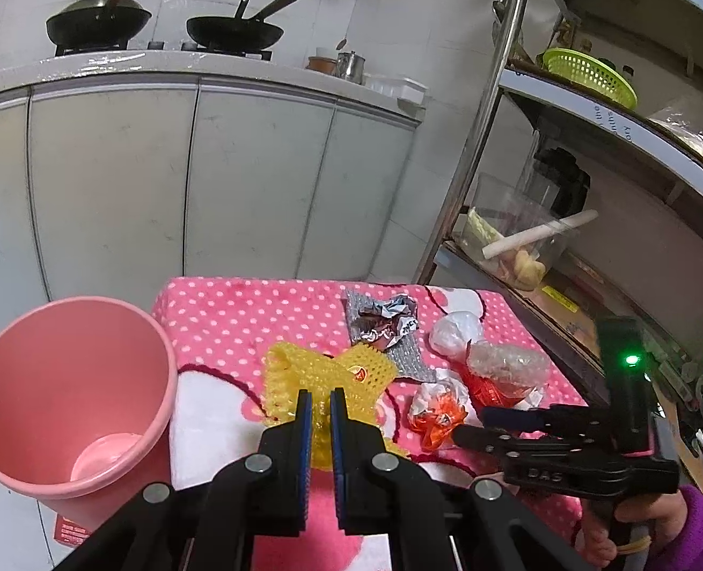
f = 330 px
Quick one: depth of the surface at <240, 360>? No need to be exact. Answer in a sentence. From the lens, the surface at <240, 360> is about 28 cm away.
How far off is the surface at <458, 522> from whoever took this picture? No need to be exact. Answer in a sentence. The distance from the camera to the surface at <458, 522> is 6 cm.
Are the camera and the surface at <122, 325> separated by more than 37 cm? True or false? False.
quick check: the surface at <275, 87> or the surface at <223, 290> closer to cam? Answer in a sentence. When the surface at <275, 87> and the surface at <223, 290> are compared by distance to the camera, the closer is the surface at <223, 290>.
